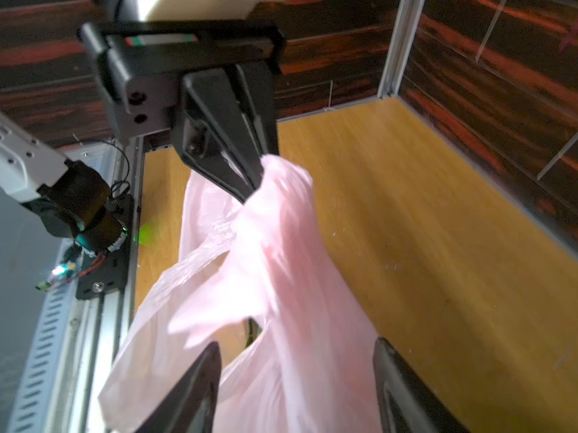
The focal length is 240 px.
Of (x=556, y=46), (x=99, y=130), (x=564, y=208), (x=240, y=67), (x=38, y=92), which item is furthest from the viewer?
(x=99, y=130)

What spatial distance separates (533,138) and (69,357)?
0.818 meters

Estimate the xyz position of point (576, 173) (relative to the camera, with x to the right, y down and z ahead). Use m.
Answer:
(0.471, -0.066, 0.384)

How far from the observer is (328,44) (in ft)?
2.047

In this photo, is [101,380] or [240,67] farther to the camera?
[101,380]

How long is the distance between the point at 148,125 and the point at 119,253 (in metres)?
0.385

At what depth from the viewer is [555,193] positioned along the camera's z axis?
417mm

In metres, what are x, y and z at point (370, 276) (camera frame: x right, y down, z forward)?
(0.133, 0.091, 0.394)

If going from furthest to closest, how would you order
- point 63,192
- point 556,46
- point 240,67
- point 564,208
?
point 564,208
point 556,46
point 63,192
point 240,67

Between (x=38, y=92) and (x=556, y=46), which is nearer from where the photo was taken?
(x=556, y=46)

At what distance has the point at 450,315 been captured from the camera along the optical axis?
35.2cm

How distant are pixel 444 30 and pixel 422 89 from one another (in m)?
0.130

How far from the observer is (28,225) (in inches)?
18.92

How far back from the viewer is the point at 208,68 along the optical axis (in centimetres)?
11.3

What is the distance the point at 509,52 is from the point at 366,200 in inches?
14.00

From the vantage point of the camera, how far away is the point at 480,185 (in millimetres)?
494

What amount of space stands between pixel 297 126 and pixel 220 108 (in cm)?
55.4

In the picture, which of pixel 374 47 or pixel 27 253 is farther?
pixel 374 47

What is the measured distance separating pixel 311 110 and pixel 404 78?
28.4 centimetres

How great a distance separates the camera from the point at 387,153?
22.20 inches

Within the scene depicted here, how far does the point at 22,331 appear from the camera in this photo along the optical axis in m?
0.370

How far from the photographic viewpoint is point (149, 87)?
0.104m

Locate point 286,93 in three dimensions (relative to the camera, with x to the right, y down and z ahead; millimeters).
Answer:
(-5, -327, 686)
